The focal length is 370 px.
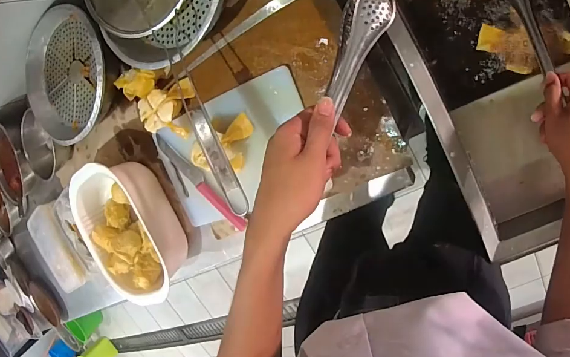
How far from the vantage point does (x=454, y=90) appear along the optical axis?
1.785ft

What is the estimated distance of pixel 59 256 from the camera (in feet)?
2.716

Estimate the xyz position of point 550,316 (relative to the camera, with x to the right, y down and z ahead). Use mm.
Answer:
(311, 169, 339)

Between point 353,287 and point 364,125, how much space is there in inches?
8.87

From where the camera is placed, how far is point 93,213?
0.712m

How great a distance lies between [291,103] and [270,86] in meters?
0.041

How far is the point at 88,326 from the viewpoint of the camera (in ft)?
8.057

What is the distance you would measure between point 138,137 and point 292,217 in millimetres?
456

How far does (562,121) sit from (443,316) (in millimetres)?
261

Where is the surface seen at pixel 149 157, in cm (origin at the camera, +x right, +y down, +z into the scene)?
(-25.5, -3.8, 66.4)

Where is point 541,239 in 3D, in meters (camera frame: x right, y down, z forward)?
(0.393, 0.096, 0.470)

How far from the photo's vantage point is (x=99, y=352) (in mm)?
2665

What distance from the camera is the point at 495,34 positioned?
0.482 metres

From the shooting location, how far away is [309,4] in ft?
1.529

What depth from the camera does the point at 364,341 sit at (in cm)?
31.6

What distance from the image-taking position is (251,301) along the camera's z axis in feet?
1.134
